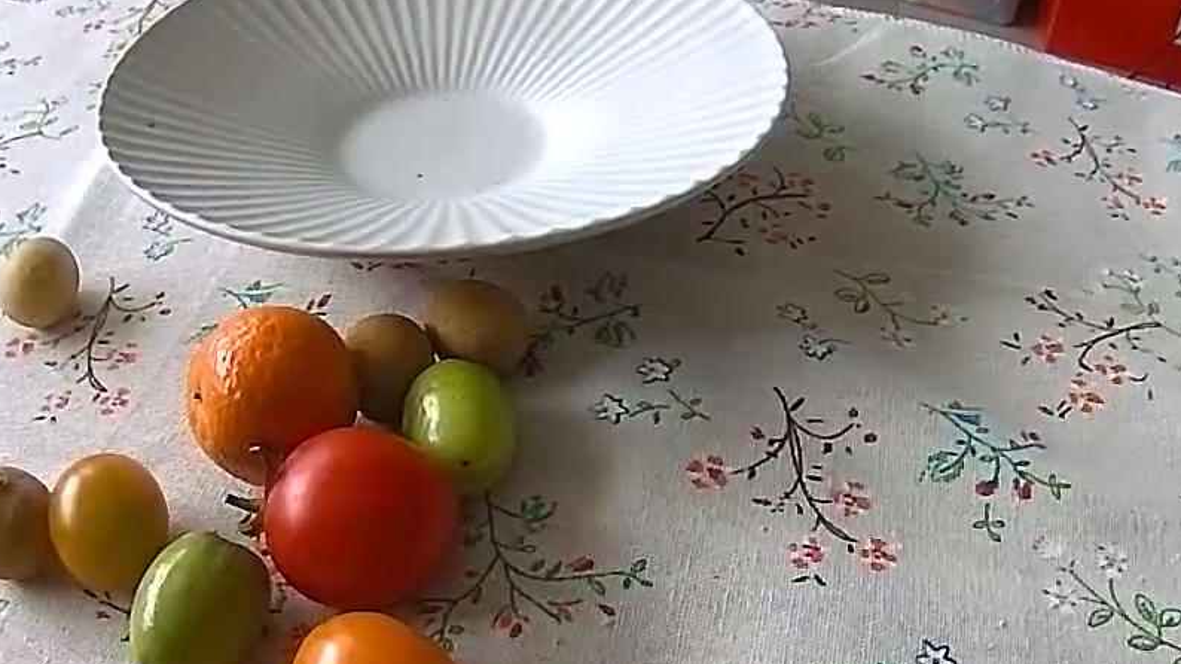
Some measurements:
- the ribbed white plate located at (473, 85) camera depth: 0.362 m.
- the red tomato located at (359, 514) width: 0.039 m.
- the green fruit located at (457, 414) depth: 0.244 m.
